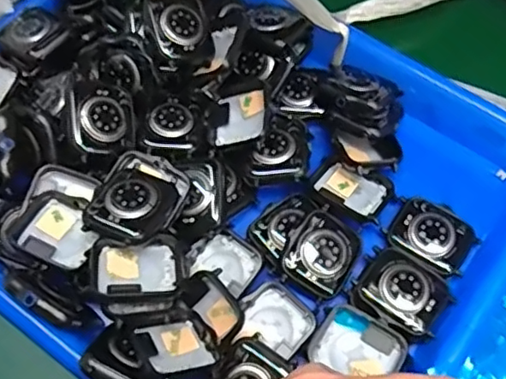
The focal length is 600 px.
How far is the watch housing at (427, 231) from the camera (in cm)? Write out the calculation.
Edges: (396, 214), (467, 255)
Actual size ≈ 4.5 cm
Apparent size = √((467 − 396)² + (255 − 214)²) = 82 px
Depth = focal length × actual size ÷ apparent size = 600 × 4.5 ÷ 82 = 32.9 cm
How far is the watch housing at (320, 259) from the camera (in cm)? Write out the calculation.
Edges: (341, 222), (299, 285)
Actual size ≈ 4.0 cm
Apparent size = √((341 − 299)² + (285 − 222)²) = 76 px
Depth = focal length × actual size ÷ apparent size = 600 × 4.0 ÷ 76 = 31.6 cm
